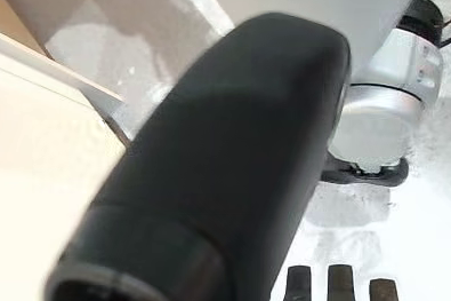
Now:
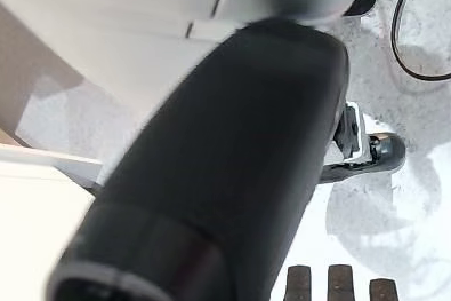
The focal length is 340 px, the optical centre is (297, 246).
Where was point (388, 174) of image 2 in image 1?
[388, 190]
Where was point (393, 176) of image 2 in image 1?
[392, 193]
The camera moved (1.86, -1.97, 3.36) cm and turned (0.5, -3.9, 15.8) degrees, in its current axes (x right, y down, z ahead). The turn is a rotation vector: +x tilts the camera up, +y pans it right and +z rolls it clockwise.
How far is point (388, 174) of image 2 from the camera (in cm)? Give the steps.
Same point in image 1: (388, 190)
Lens distortion: small
Without the rotation = (388, 190) rotated by (-0.5, 3.9, -15.8) degrees = (394, 166)
Disparity in y = 166 - 174 = -8 px, too small to triangulate
Estimated depth ~ 54.9 cm
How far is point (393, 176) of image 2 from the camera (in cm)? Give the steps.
Same point in image 1: (392, 193)
Lens distortion: small
Without the rotation = (392, 193) rotated by (-0.5, 3.9, -15.8) degrees = (399, 167)
Disparity in y = 167 - 176 = -9 px, too small to triangulate
Estimated depth ~ 54.8 cm
